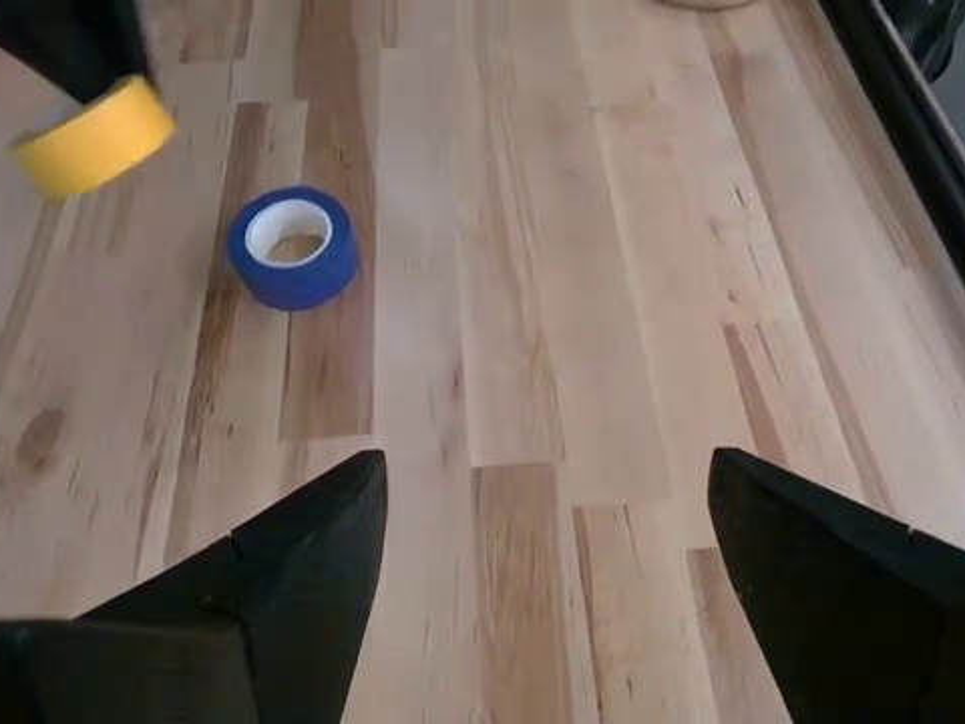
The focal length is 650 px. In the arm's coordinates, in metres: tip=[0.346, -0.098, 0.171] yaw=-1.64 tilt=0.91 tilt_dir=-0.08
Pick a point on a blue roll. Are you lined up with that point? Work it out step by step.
Blue roll: at (294, 284)
Going straight down, the gripper lands at: (518, 641)
Offset right in the image ≈ -0.109 m
Offset up in the image ≈ 0.159 m
Image right, in the arm's axes = (cos(yaw), sin(yaw)) = (cos(-1.64), sin(-1.64)) = (-0.069, -0.998)
Image up, in the arm's axes = (-sin(yaw), cos(yaw)) = (0.998, -0.069)
Move = offset right × image right + offset up × image up = -0.109 × (-0.069, -0.998) + 0.159 × (0.998, -0.069) = (0.166, 0.098) m
New position = tip + move = (0.346, -0.098) + (0.166, 0.098) = (0.512, 0.000) m
Length of the move = √(0.166² + 0.098²) = 0.193 m
Lined up (within 0.02 m)? 0.193 ≥ 0.02, so no
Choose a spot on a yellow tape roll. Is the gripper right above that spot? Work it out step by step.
Yellow tape roll: at (97, 143)
Going straight down, the gripper lands at: (518, 641)
Offset right in the image ≈ -0.176 m
Offset up in the image ≈ 0.175 m
Image right, in the arm's axes = (cos(yaw), sin(yaw)) = (cos(-1.64), sin(-1.64)) = (-0.069, -0.998)
Image up, in the arm's axes = (-sin(yaw), cos(yaw)) = (0.998, -0.069)
Move = offset right × image right + offset up × image up = -0.176 × (-0.069, -0.998) + 0.175 × (0.998, -0.069) = (0.187, 0.164) m
New position = tip + move = (0.346, -0.098) + (0.187, 0.164) = (0.533, 0.066) m
Length of the move = √(0.187² + 0.164²) = 0.249 m
Lined up (within 0.02 m)? 0.249 ≥ 0.02, so no
